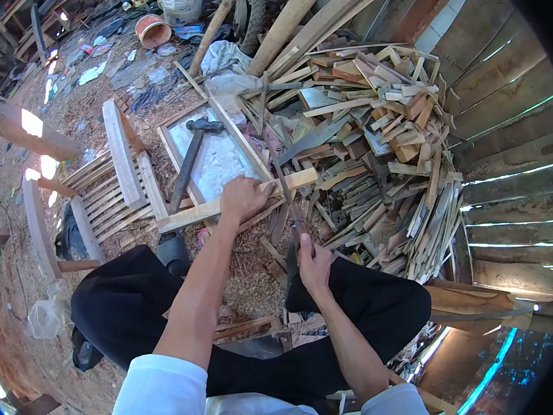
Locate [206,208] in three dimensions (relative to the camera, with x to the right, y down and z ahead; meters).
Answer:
(-0.160, 0.003, 0.469)

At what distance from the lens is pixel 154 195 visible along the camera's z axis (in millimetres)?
642

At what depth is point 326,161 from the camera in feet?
2.676

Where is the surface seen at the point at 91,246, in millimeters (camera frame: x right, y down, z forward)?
(-670, 144, 552)

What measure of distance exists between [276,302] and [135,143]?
0.761 m

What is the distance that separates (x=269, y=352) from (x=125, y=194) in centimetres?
52.7

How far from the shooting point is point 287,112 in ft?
2.782

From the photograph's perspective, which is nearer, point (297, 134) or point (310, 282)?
point (310, 282)

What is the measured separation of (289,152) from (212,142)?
324 millimetres

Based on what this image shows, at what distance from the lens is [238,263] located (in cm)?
71.6

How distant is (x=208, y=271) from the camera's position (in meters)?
0.277

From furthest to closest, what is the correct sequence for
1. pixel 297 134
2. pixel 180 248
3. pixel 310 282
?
pixel 297 134
pixel 180 248
pixel 310 282

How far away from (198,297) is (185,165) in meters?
0.361

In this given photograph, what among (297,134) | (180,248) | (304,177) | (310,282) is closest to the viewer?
(310,282)

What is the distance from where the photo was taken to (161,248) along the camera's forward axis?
0.642m

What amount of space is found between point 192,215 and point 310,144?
1.530 ft

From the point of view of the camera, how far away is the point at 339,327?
33.4 cm

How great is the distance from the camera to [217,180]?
1.729 ft

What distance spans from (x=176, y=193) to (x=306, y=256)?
0.331m

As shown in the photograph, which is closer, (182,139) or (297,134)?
(182,139)

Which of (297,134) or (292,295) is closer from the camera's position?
(292,295)

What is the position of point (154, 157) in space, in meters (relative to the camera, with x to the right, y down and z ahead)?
(-0.471, -0.195, 0.714)

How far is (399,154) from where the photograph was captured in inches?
22.95
